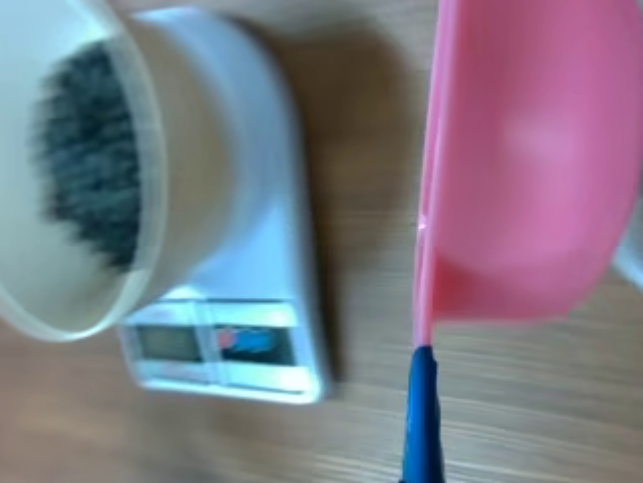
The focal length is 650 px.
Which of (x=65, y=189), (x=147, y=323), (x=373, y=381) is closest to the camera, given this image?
(x=373, y=381)

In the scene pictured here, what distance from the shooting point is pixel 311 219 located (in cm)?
36.5

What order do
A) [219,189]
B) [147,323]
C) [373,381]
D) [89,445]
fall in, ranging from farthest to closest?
[89,445]
[147,323]
[373,381]
[219,189]

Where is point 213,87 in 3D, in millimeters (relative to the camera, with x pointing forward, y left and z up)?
(334, 50, 74)

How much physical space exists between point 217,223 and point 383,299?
0.092 meters

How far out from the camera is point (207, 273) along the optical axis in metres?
0.385

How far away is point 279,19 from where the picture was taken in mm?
361

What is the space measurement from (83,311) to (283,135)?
138 mm

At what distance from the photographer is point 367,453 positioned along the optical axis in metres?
0.364

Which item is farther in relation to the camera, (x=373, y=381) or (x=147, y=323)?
(x=147, y=323)

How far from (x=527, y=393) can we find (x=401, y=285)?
84 mm

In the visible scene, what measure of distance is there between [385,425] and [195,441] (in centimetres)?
16.1

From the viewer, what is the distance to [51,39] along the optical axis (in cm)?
36.9

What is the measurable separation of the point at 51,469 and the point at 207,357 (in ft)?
0.865

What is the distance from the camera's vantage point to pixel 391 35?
0.320 meters

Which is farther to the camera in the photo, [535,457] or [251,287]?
[251,287]

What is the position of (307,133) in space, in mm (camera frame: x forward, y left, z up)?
(360, 6, 58)

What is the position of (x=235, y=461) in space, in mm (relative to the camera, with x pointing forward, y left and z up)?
(434, 55, -145)

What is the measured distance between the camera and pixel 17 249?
38.9 cm

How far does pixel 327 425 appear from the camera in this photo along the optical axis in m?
0.379

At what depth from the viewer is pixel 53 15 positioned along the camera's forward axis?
1.143 ft

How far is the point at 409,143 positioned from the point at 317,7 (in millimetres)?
87

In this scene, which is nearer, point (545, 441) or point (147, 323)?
point (545, 441)
